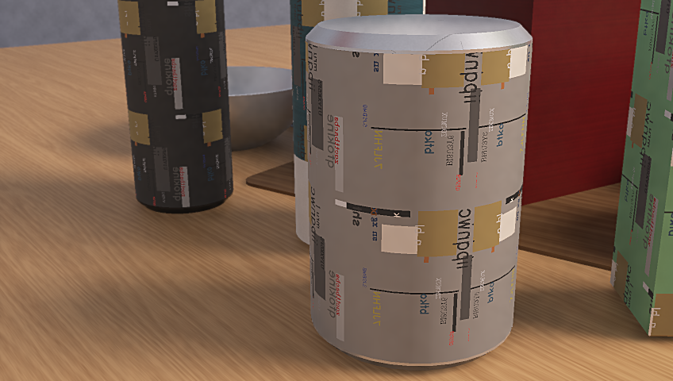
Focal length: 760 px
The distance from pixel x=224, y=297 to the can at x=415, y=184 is 0.113 meters.
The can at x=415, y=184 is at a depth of 0.230 meters.
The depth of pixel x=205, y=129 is 0.392 meters.
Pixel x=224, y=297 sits 0.308 meters from the camera.
